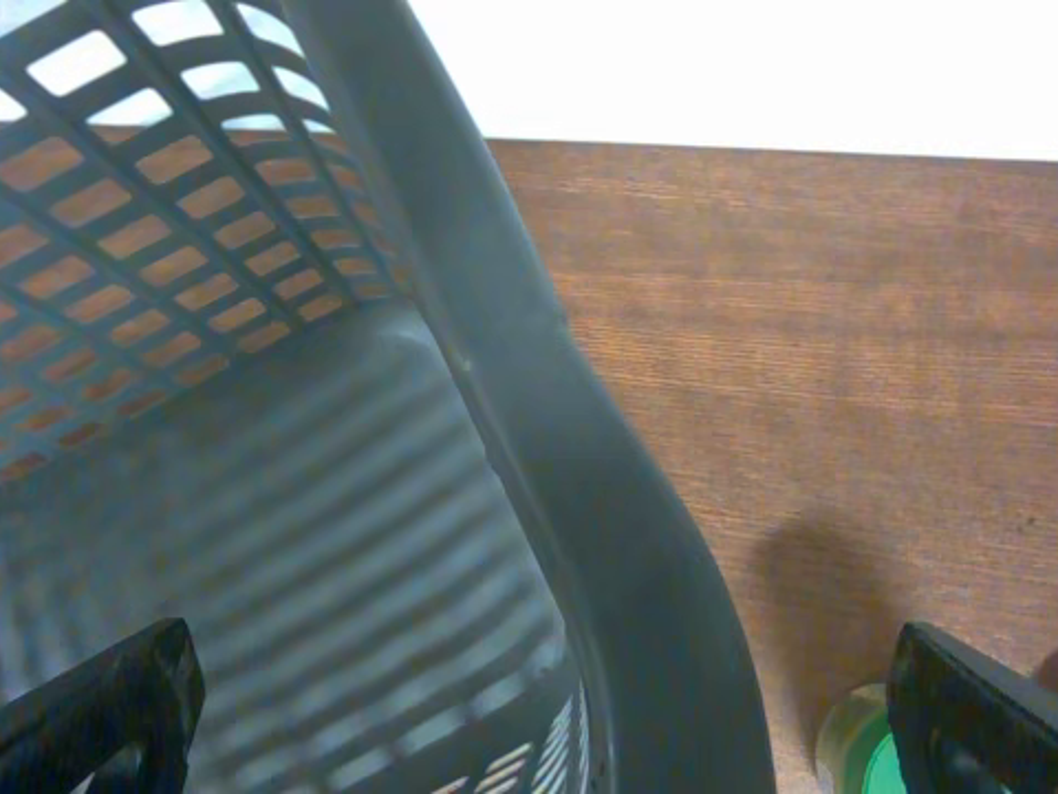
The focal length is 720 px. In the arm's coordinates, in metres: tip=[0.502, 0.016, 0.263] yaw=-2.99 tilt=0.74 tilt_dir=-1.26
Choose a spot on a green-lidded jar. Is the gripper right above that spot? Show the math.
Green-lidded jar: pixel (854, 750)
Where the gripper would land: (627, 629)
Offset right in the picture ≈ 0.085 m
Offset up in the picture ≈ -0.041 m
Picture right, in the arm's axes = (cos(yaw), sin(yaw)) = (cos(-2.99), sin(-2.99)) = (-0.989, -0.151)
Picture up, in the arm's axes = (-sin(yaw), cos(yaw)) = (0.151, -0.989)
Move = offset right × picture right + offset up × picture up = 0.085 × (-0.989, -0.151) + (-0.041) × (0.151, -0.989) = (-0.090, 0.028) m
New position = tip + move = (0.502, 0.016) + (-0.090, 0.028) = (0.412, 0.044) m
Length of the move = √((-0.090)² + 0.028²) = 0.094 m
Lined up (within 0.02 m)? 0.094 ≥ 0.02, so no
